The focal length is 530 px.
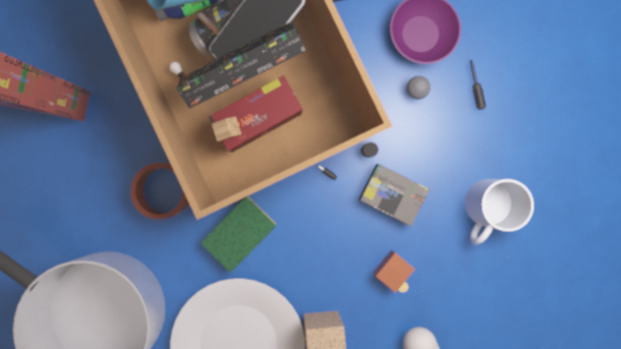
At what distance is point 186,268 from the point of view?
888 millimetres

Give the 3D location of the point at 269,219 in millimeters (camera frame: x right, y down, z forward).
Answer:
(-69, 74, 867)

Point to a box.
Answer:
(393,194)

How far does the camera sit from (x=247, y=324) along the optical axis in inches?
34.99

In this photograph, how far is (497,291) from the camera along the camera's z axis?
0.914 meters

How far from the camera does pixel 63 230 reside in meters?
0.878

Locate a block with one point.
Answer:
(393, 271)

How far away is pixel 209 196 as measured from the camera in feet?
2.804

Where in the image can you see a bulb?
(426, 348)

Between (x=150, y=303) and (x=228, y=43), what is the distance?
0.412 metres

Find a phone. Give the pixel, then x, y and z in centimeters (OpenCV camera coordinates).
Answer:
(259,13), at (-7.6, -23.6, 76.1)

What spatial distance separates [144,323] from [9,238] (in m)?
0.270

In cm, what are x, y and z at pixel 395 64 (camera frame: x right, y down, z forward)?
(14.5, -18.9, 90.7)

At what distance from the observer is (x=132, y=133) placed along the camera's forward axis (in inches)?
34.80

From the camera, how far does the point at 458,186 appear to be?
912 mm

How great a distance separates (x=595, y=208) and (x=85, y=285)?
2.873 ft

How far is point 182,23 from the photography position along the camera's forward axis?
0.886 meters
